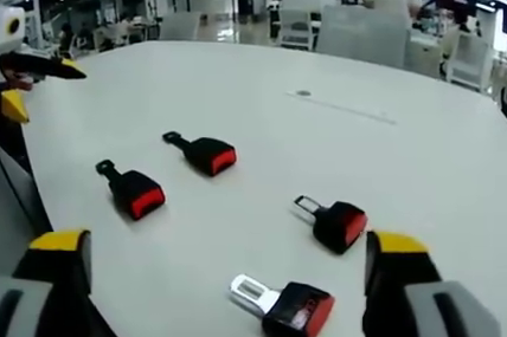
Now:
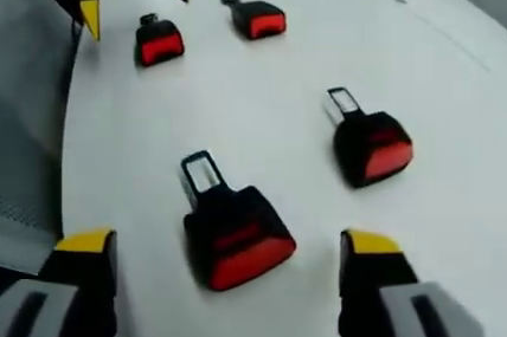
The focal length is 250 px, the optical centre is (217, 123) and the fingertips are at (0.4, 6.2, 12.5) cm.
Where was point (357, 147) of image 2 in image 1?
[334, 231]
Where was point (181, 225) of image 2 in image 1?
[259, 327]
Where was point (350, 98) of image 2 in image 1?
[311, 201]
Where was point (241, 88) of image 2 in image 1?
[227, 219]
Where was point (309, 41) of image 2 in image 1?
[256, 164]
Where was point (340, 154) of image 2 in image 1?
[322, 239]
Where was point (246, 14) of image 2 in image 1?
[204, 156]
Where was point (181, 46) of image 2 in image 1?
[163, 197]
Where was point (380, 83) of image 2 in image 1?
[322, 178]
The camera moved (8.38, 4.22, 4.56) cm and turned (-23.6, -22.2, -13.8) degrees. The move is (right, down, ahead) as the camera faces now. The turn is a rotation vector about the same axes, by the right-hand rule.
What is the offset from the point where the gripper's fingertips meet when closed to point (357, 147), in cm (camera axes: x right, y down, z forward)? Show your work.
In image 1: (334, 231)
Lens distortion: large, but it has little effect on this depth
With the camera's turn undone = (334, 231) rotated by (23.6, 22.2, 13.8) degrees = (434, 175)
Disparity in x = 434 - 357 = 77 px
Pixels from centre = 434 - 217 = 217 px
Depth = (focal length * move right - pixels from centre * move ahead) / disparity = (250 * 8.38 - 217 * 4.56) / 77 = (2095 - 989.52) / 77 = 1105.48 / 77 = 14.4 cm
Right of the camera ~ 9.1 cm
Down from the camera ~ 1.5 cm
Offset = (right, down, depth) - fingertips = (9.1, 1.5, 14.4) - (0.4, 6.2, 12.5) = (8.7, -4.7, 1.9) cm
Between the fingers? no
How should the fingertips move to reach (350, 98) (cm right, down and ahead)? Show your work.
In image 1: (311, 201)
Lens distortion: too large to triangulate
Estimated depth ~ 19.8 cm
Right of the camera ~ 11.8 cm
Down from the camera ~ -2.2 cm
Offset = (right, down, depth) - fingertips = (11.8, -2.2, 19.8) - (0.4, 6.2, 12.5) = (11.4, -8.4, 7.3) cm
Between the fingers? no
